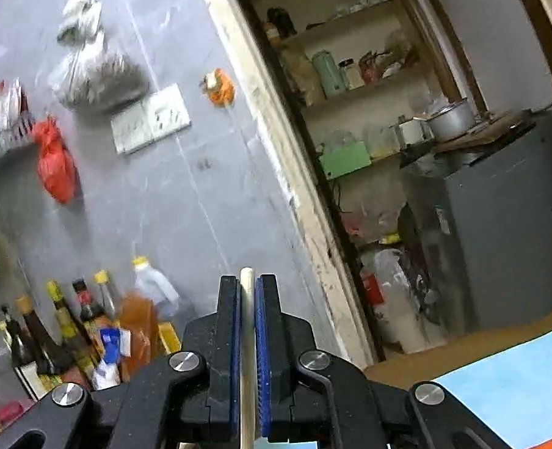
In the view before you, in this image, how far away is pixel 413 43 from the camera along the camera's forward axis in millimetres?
1779

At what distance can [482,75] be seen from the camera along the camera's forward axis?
142.1cm

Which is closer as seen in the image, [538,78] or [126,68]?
[126,68]

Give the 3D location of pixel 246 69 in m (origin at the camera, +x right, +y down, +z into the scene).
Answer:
(-0.052, -0.294, 0.671)

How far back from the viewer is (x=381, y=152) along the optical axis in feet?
6.096

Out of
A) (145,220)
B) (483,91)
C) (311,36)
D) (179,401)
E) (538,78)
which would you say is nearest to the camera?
(179,401)

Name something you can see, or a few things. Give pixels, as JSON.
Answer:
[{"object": "pale wooden chopstick", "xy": [248, 390]}]

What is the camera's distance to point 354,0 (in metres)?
1.791

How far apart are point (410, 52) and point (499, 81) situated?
2.092 feet

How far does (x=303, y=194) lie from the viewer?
0.712 meters

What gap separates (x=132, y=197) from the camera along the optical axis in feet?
2.461

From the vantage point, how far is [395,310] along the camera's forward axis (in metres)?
1.605

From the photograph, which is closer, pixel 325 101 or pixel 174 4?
pixel 174 4

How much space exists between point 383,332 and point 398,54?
1.412 m

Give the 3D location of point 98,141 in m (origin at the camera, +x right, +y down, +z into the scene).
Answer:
(-0.384, -0.176, 0.735)

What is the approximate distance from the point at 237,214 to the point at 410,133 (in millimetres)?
1359

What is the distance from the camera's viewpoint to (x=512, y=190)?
971mm

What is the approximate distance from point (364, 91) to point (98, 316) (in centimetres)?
171.5
